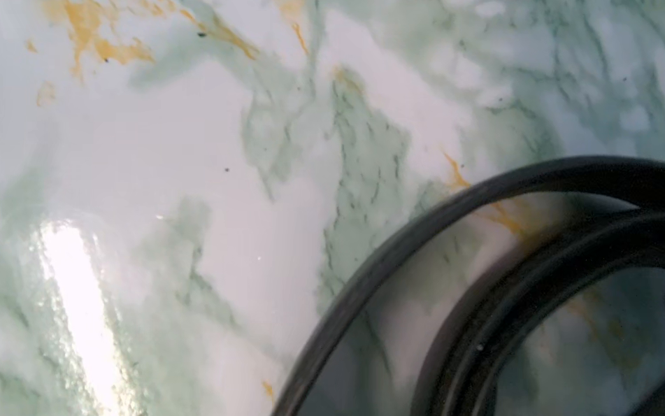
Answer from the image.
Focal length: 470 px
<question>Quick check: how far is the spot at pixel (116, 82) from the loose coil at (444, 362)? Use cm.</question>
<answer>Best guess: 11.3 centimetres.</answer>
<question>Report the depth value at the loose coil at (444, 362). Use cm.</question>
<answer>It's roughly 11.7 centimetres from the lens.</answer>
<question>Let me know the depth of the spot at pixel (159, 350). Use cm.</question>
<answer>About 12.4 centimetres.</answer>
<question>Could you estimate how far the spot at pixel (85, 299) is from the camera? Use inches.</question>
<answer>Roughly 4.9 inches from the viewpoint.</answer>
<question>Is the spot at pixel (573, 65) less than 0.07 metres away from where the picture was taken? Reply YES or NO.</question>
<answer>NO.</answer>
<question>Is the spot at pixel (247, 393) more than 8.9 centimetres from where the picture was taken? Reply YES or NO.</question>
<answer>YES.</answer>
